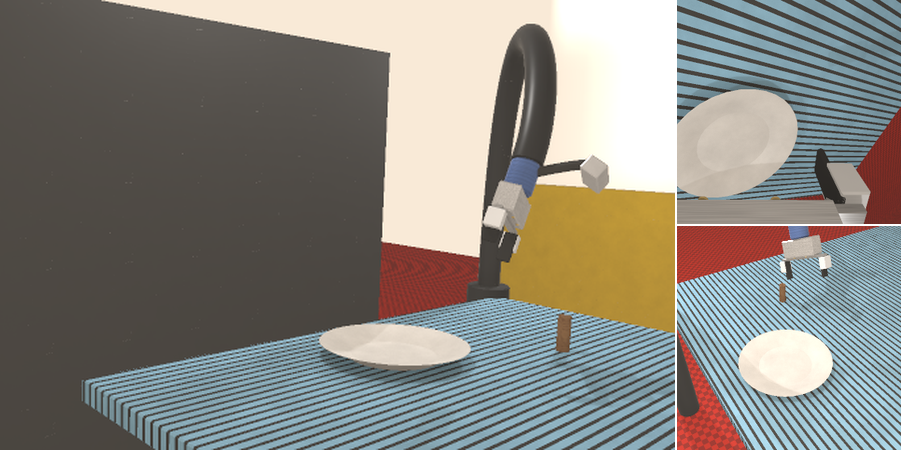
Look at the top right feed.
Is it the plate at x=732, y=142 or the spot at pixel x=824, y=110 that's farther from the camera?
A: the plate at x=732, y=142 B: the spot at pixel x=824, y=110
B

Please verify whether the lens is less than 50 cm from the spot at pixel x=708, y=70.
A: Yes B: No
A

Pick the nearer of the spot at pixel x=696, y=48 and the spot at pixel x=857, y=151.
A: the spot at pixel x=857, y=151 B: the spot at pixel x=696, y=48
B

